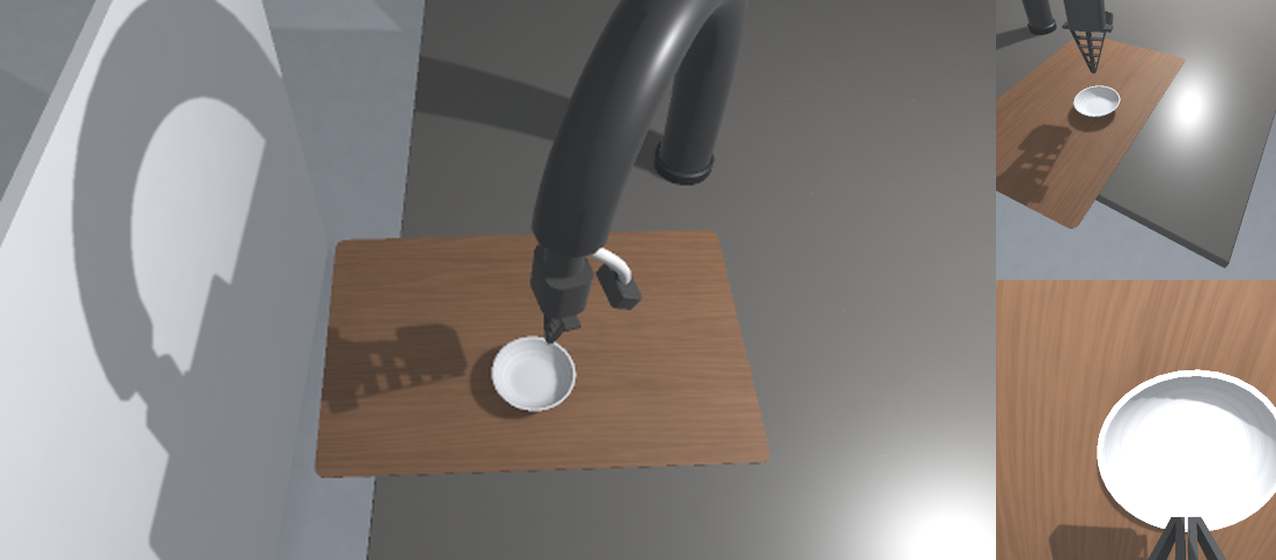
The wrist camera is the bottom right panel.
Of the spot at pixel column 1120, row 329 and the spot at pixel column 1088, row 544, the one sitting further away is the spot at pixel column 1088, row 544.
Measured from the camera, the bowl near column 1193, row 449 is 172 millimetres away.
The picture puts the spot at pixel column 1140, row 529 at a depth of 214 millimetres.
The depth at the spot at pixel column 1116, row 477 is 172 millimetres.
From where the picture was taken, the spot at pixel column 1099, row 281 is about 142 millimetres away.
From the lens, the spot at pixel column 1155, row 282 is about 138 millimetres away.
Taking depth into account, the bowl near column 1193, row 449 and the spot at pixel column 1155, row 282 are 96 millimetres apart.
